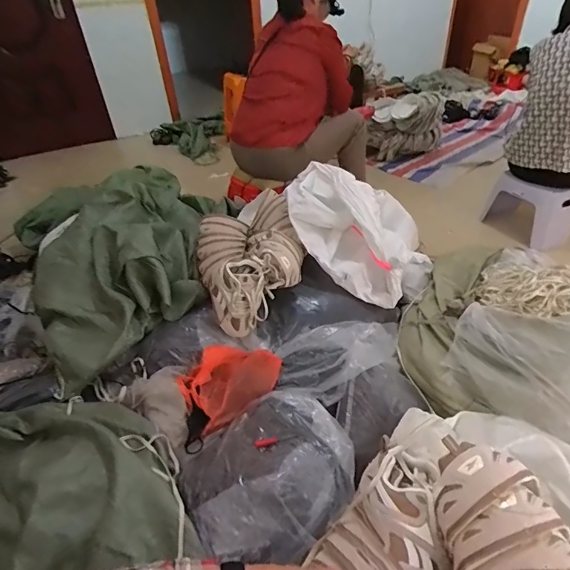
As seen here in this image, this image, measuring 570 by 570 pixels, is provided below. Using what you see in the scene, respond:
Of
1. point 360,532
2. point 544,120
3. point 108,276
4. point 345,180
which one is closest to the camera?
point 360,532

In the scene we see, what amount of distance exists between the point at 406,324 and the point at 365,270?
202 millimetres

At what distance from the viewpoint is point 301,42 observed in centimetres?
149.8

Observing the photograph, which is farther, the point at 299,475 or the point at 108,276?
the point at 108,276

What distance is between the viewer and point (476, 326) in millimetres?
1037

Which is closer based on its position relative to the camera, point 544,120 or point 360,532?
point 360,532

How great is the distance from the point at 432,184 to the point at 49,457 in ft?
7.23

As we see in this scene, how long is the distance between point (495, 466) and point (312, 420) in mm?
417

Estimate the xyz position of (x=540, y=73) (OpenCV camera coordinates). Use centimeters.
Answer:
(98.5, -81.7, 148.5)

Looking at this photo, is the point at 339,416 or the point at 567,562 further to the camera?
the point at 339,416

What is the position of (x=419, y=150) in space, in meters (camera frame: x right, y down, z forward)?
(0.893, -0.893, 2.549)

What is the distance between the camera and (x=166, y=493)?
70.5cm

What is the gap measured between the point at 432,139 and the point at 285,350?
2099mm

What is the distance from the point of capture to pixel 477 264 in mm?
1213

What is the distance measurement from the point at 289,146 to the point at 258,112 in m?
0.20

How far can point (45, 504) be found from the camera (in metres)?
0.72

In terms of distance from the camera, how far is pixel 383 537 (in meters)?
0.54

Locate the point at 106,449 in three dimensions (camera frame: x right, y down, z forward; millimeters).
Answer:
(-352, 325, 760)

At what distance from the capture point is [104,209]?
4.022 feet

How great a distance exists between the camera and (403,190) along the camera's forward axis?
2184 millimetres

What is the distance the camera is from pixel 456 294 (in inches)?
45.72

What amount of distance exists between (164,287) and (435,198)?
1.65 meters

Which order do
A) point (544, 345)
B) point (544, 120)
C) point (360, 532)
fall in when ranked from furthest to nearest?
point (544, 120) > point (544, 345) > point (360, 532)
